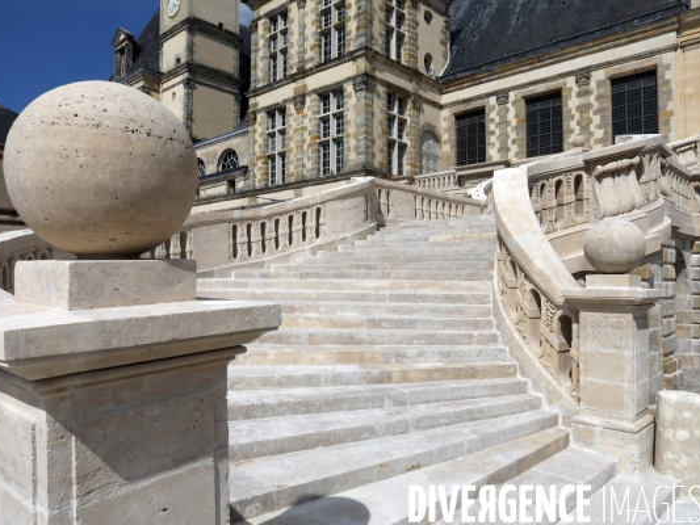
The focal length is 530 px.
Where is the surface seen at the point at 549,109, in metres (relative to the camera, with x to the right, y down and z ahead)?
(7.73, -5.93, 20.38)

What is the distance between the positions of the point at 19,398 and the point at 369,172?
18702 mm

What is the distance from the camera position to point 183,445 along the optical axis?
6.08 feet

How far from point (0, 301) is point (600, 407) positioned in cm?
422

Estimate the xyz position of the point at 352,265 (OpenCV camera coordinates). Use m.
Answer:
(0.04, 0.05, 8.07)

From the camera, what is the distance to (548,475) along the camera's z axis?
3812 mm

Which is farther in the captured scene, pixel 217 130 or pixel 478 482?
pixel 217 130

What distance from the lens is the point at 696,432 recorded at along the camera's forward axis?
166 inches

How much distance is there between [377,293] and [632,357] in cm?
307

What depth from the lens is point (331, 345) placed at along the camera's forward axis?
5.28 meters

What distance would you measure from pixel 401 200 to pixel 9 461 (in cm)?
1061

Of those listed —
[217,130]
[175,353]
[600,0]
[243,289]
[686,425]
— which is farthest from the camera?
[217,130]

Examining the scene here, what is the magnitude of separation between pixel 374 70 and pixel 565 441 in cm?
1826

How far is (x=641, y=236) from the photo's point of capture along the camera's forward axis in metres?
4.34

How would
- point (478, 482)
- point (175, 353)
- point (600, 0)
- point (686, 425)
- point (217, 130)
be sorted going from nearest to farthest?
point (175, 353), point (478, 482), point (686, 425), point (600, 0), point (217, 130)

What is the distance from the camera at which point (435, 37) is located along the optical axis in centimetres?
2374

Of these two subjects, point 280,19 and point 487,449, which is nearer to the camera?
point 487,449

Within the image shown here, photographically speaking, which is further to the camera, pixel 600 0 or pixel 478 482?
pixel 600 0

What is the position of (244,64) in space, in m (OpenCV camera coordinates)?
(-7.35, -13.84, 37.09)

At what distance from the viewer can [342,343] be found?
5.42 metres

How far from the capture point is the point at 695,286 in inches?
368

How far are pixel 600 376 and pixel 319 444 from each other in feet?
7.89

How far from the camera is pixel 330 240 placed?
9.50 meters
